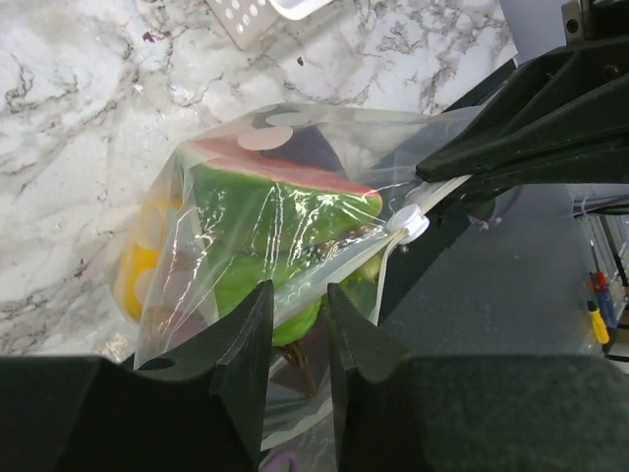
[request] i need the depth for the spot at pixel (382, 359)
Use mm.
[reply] 75 millimetres
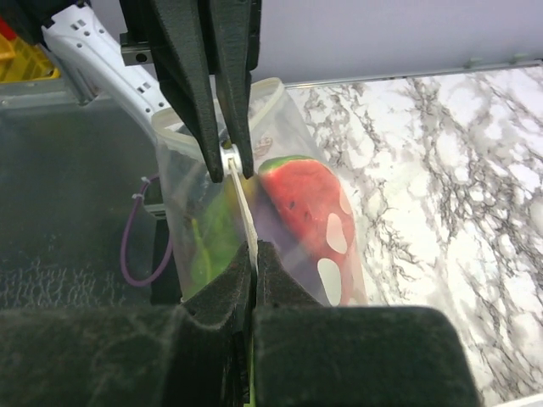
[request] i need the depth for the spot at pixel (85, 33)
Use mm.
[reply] 403 millimetres
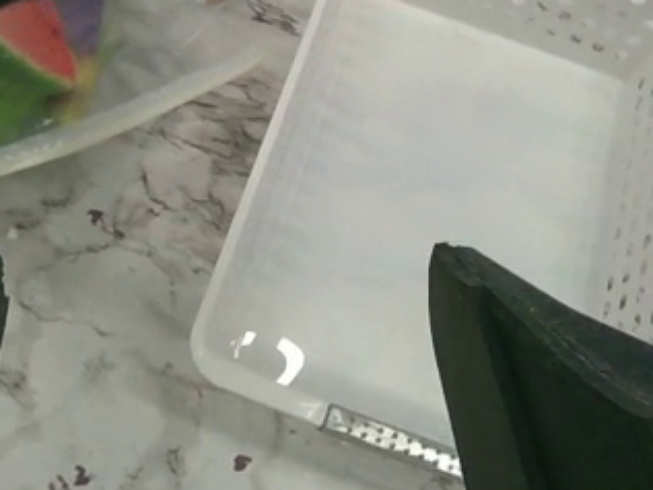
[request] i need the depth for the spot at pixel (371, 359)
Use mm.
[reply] 442 millimetres
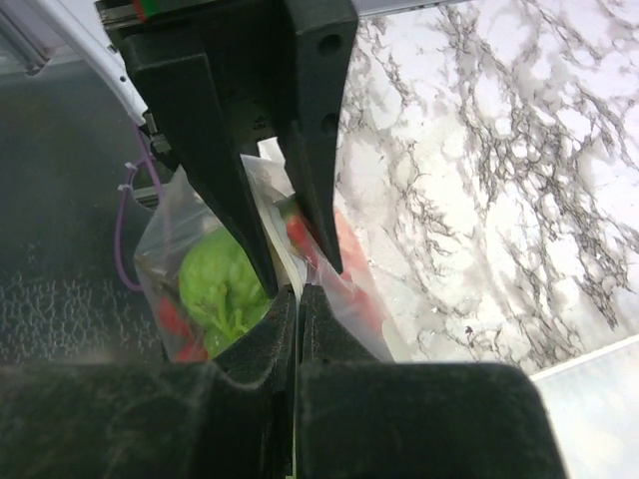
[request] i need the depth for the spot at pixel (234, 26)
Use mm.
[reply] 117 millimetres
